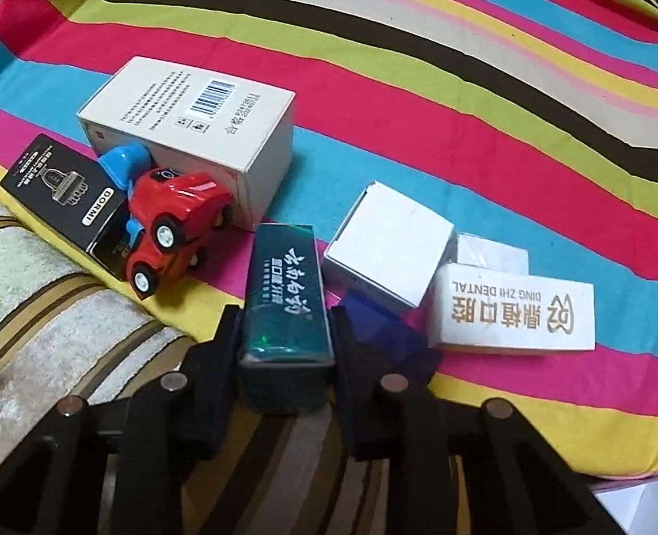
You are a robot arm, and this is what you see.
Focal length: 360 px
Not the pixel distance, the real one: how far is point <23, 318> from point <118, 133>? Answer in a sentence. As the crow flies, point <23, 318> to point <118, 133> is 8.9 cm.
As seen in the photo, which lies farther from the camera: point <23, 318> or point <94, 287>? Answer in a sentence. Given point <23, 318> and point <94, 287>, the farther one from the lens is point <94, 287>.
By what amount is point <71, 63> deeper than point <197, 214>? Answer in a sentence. Subtracting the depth of point <197, 214> from that of point <71, 63> gives 8.5 cm.
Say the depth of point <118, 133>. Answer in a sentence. Along the camera's viewing axis, point <118, 133> is 12.6 cm out.
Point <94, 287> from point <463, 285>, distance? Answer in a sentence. The vector from point <94, 287> to point <463, 285> has a length of 14.6 cm.
